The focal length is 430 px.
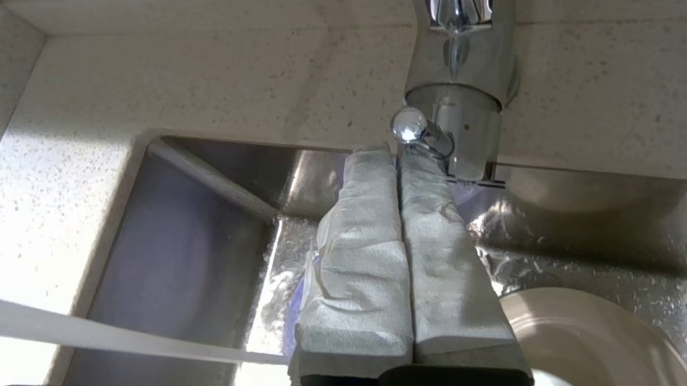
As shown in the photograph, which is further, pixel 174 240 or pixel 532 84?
pixel 174 240

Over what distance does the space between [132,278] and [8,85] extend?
0.227 m

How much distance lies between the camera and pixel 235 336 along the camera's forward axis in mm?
476

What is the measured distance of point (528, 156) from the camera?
0.786 ft

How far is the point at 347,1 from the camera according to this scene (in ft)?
0.925

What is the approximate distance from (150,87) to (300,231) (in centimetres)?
21.8

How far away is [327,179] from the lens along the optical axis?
34.9 cm

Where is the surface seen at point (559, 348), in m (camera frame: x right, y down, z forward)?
(0.184, 0.133, 0.360)

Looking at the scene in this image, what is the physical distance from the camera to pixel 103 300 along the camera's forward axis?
331mm

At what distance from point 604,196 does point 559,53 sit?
0.293 feet

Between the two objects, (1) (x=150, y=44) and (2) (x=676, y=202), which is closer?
(2) (x=676, y=202)

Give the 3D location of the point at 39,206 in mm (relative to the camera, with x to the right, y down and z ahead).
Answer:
(-253, 11, 358)

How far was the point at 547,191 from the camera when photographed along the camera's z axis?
0.875 ft

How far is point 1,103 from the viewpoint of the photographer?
0.398 meters

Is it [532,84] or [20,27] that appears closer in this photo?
[532,84]

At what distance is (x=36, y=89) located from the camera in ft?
1.332

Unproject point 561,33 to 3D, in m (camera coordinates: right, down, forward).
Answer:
(0.130, -0.095, 0.249)

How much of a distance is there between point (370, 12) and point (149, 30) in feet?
0.676

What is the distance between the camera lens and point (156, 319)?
0.380 meters

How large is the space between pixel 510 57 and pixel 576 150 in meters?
0.072
